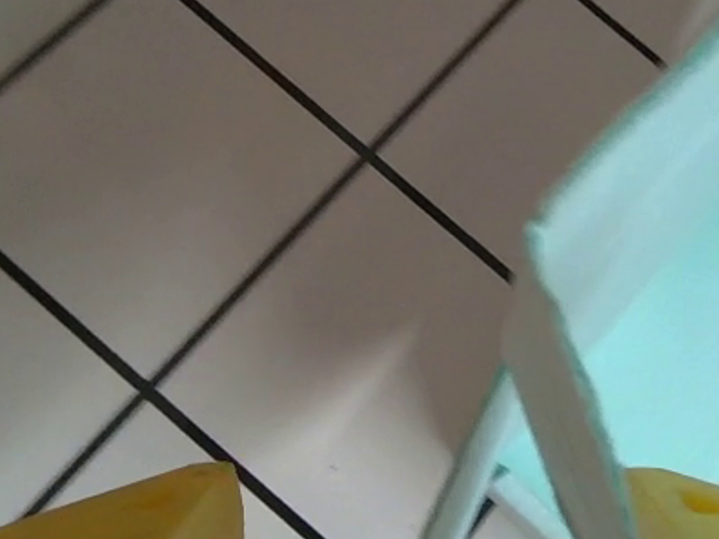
From the viewpoint of this photo, the spot at (175,403) is 21.9 cm away.
Taking depth into account, the spot at (173,527) and the spot at (297,392) are 14.7 cm apart.
Measured in 3D, the distance from the spot at (20,406) to the spot at (250,457) is 6.7 cm.
The range from the camera to the spot at (250,457) is 21.8 cm.
Checking the spot at (173,527) against the spot at (297,392), the farther from the camera turns out to be the spot at (297,392).
Between the spot at (175,403) and the spot at (421,434), the distance is 7.4 cm.
